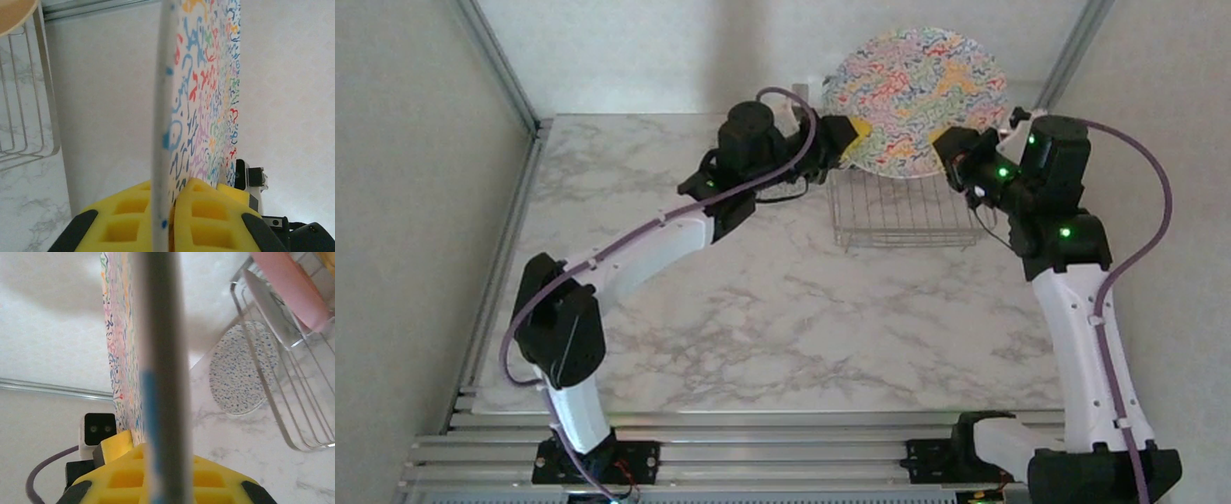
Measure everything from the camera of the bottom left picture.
- the spot at pixel (x=262, y=380) or the blue-speckled disc seen at (x=238, y=375) farther away: the blue-speckled disc seen at (x=238, y=375)
- the spot at pixel (x=203, y=323) or the pink plate seen at (x=290, y=283) farther away: the spot at pixel (x=203, y=323)
- the spot at pixel (x=301, y=293) or the spot at pixel (x=79, y=407) farther away: the spot at pixel (x=79, y=407)
- the spot at pixel (x=221, y=412) or the spot at pixel (x=287, y=279) farther away: the spot at pixel (x=221, y=412)
- the spot at pixel (x=118, y=478) depth value: 6.7 cm
- direct distance the blue-speckled disc seen at (x=238, y=375)–the spot at pixel (x=203, y=323): 18.7 cm
- Distance (the spot at pixel (x=118, y=478), the pink plate seen at (x=290, y=283)): 32.3 cm
